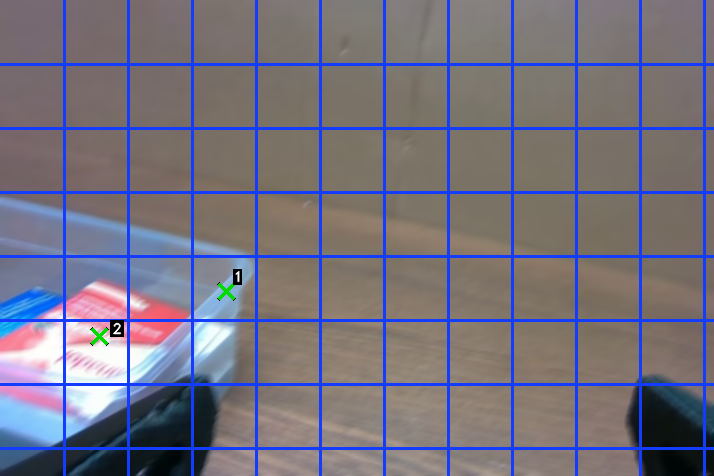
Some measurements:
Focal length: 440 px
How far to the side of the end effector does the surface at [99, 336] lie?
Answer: Best guess: 18.2 cm to the left.
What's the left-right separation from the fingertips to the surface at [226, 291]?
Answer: Roughly 11.5 cm to the left for the surface at [226, 291].
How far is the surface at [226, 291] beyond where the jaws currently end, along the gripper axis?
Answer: 15.3 cm along the approach axis.
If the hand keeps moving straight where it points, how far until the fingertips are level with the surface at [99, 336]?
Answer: Approximately 12.9 cm.
